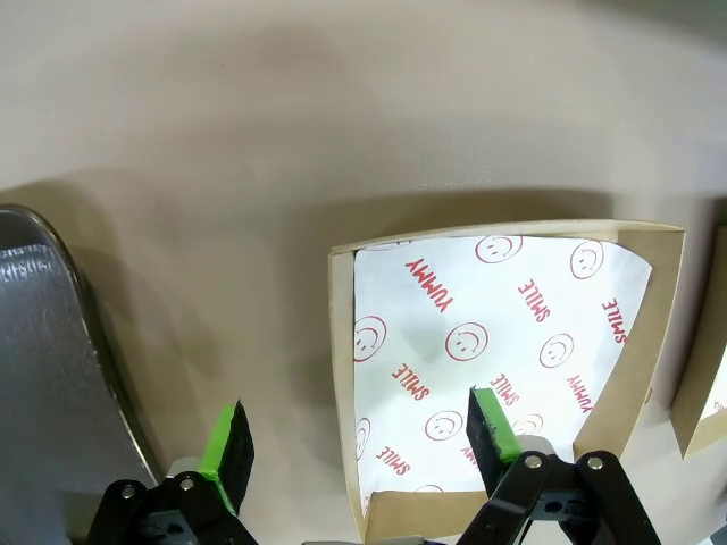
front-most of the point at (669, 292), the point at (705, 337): point at (669, 292)
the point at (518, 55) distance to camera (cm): 12.3
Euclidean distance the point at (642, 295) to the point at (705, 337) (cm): 7.5
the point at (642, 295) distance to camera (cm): 14.6
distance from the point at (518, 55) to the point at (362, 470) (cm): 18.7
